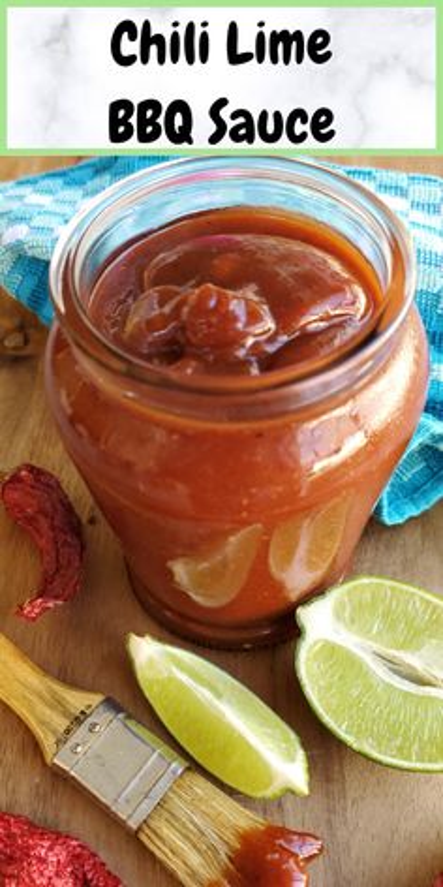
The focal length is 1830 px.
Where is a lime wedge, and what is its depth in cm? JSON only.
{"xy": [220, 720], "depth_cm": 43.6}
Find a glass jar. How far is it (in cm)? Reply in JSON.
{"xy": [235, 440], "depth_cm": 40.2}
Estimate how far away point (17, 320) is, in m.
0.54
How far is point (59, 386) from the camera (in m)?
0.43
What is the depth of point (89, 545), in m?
0.49
